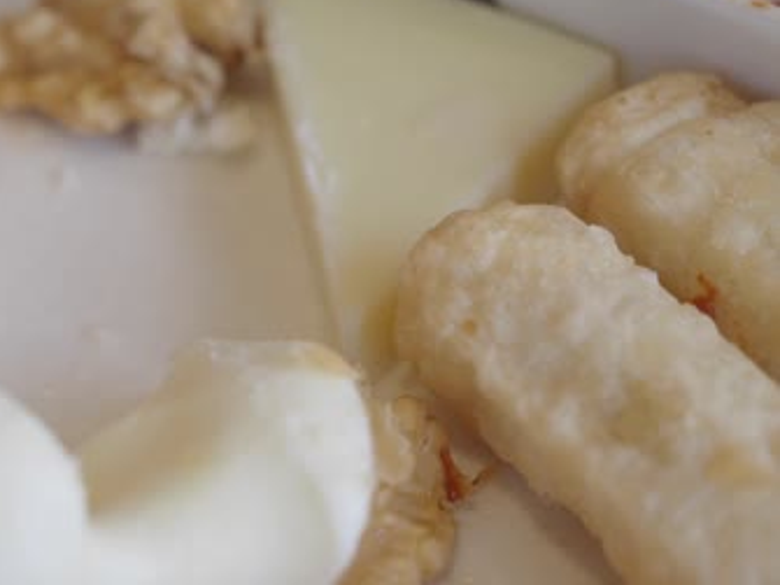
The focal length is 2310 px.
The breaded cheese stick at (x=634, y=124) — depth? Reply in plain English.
The camera's distance to the breaded cheese stick at (x=634, y=124) comes out to 26.0 cm.
